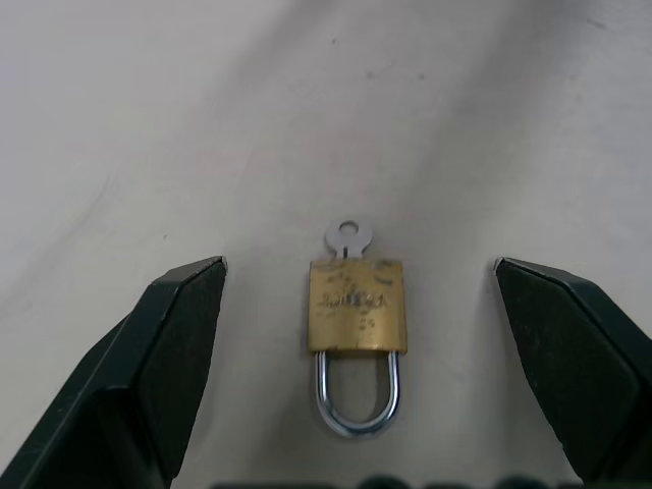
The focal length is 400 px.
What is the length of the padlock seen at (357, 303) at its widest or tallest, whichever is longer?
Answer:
2.2 in
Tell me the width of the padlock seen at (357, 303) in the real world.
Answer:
0.9 in
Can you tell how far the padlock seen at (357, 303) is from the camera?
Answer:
3.7 in
